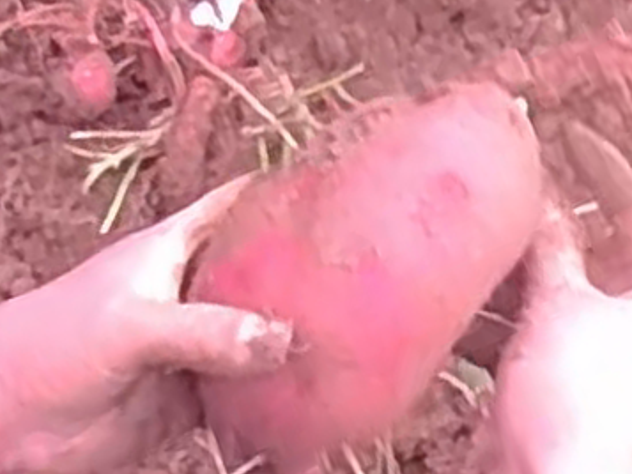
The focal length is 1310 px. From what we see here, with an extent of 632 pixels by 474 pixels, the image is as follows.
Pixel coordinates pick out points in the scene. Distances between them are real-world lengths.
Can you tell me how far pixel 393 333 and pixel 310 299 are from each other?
27 millimetres

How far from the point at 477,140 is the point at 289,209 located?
5.8 centimetres

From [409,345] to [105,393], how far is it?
92mm

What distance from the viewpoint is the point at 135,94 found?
98.8 centimetres

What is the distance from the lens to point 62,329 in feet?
1.276

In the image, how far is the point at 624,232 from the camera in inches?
16.97

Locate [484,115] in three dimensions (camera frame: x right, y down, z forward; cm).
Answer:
(4.9, -3.5, 38.5)

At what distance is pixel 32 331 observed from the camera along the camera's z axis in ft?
1.289

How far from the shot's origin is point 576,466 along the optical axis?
1.232ft

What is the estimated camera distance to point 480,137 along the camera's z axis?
380 mm

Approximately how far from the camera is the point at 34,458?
414 millimetres

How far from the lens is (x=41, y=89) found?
94.9cm

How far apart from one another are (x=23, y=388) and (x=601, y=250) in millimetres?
195

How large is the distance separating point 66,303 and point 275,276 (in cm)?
6.9

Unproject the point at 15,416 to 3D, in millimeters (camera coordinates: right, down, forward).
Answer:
(-90, 54, 394)

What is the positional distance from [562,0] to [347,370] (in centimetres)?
75.5

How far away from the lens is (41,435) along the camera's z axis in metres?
0.406

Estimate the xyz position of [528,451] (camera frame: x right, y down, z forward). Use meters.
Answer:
(0.063, 0.064, 0.384)
